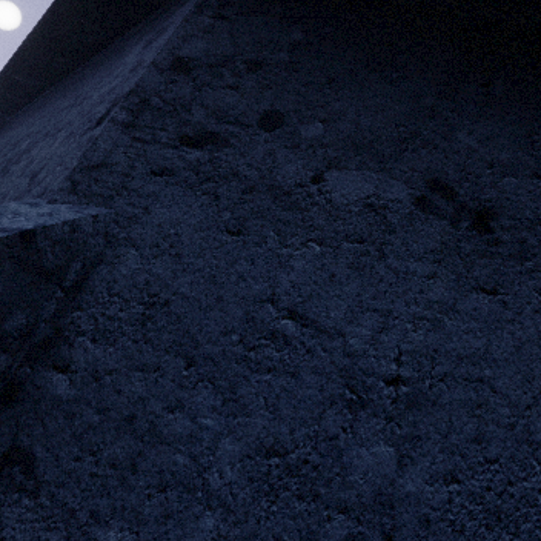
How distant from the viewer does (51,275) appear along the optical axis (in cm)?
227

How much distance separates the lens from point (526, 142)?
2.56 m

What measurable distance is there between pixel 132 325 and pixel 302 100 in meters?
1.55

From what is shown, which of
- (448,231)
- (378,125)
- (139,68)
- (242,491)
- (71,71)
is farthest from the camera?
(71,71)

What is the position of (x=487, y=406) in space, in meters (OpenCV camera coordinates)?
(0.90, 0.54, 2.12)

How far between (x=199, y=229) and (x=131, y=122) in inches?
33.8

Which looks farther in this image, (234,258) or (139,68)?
(139,68)

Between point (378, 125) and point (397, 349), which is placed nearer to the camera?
point (397, 349)

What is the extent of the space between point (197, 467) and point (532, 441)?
1344 millimetres

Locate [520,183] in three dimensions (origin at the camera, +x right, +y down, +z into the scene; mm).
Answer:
(1284, -460, 2477)

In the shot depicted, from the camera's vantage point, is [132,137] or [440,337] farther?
[132,137]

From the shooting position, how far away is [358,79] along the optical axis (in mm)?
2811

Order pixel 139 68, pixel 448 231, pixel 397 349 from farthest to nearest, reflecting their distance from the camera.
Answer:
pixel 139 68 > pixel 448 231 > pixel 397 349

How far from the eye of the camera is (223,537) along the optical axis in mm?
2035

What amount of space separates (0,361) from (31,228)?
575 millimetres

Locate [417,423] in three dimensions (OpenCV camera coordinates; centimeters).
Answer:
(60, 61, 212)

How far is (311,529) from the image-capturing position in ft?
6.63

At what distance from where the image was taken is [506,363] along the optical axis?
2173 mm

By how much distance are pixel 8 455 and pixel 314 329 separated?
4.57 ft

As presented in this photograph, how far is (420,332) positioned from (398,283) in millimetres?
242

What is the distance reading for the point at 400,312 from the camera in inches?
90.1

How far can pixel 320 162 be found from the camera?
2.62m

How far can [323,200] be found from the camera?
8.30ft
